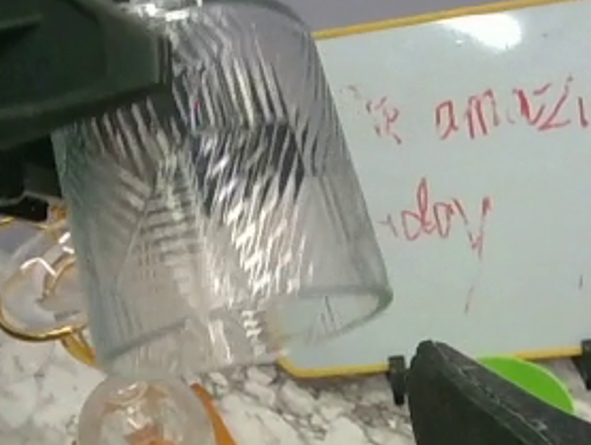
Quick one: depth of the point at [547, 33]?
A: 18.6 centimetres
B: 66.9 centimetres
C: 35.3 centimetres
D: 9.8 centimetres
B: 66.9 centimetres
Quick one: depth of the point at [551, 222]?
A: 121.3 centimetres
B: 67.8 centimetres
B: 67.8 centimetres
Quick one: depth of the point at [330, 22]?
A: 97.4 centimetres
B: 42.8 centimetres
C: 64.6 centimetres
A: 97.4 centimetres
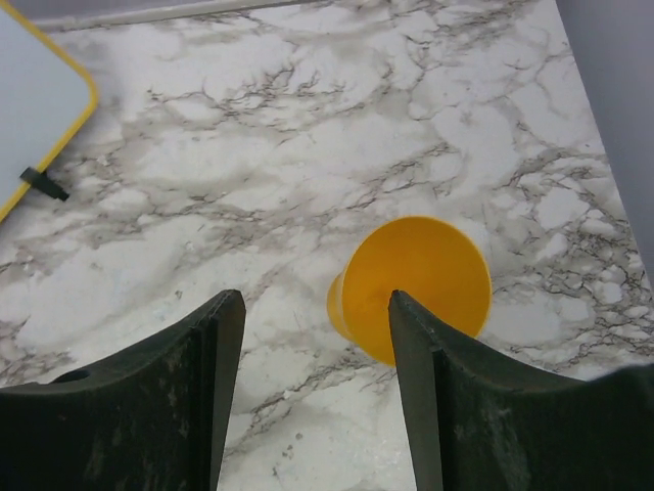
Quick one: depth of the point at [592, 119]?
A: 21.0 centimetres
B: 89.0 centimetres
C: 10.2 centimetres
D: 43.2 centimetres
D: 43.2 centimetres
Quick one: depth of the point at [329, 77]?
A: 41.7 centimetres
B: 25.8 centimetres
A: 41.7 centimetres
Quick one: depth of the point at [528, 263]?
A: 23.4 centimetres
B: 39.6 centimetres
B: 39.6 centimetres
